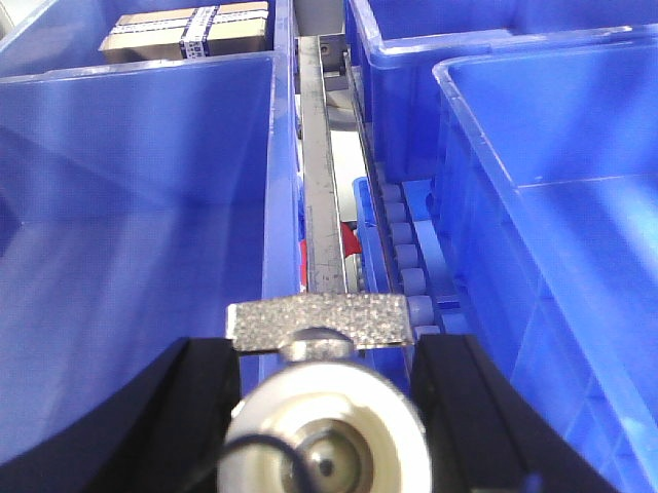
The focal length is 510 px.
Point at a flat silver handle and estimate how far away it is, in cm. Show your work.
Position in the image: (319, 320)
Endpoints: (226, 325), (409, 319)
Size in pixels = √((409 - 226)² + (325 - 319)²) = 183 px
Actual size ≈ 4.1 cm
Distance = focal length × actual size / size in pixels = 510 × 4.1 / 183 = 11.4 cm
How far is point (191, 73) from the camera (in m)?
0.478
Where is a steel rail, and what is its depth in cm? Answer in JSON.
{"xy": [321, 186], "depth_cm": 59.6}
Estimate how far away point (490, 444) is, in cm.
7.5
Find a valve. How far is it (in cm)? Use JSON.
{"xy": [327, 438], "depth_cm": 9.0}
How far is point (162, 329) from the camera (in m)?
0.452
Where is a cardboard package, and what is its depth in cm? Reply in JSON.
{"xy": [190, 26], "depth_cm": 74.0}
